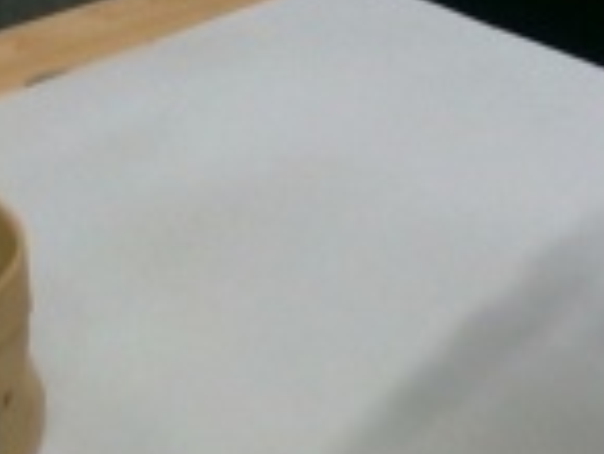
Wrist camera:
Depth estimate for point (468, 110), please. 51.4 cm from the camera.
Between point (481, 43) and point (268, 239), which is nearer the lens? Point (268, 239) is in front.
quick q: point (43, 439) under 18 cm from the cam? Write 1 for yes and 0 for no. 0
